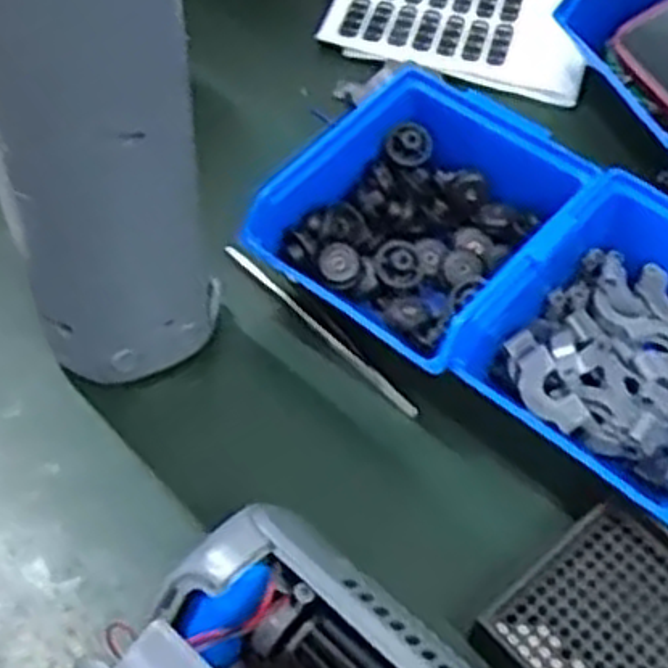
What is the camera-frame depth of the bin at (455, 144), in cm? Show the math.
Opposite edges: (492, 100), (330, 306)
Actual size across the line of sight: about 12.8 cm
Apparent size = sqrt((492 - 330)^2 + (306 - 100)^2) = 262 px
Focal length: about 1070 px
Depth = focal length * actual size / apparent size = 1070 * 12.8 / 262 = 52.3 cm
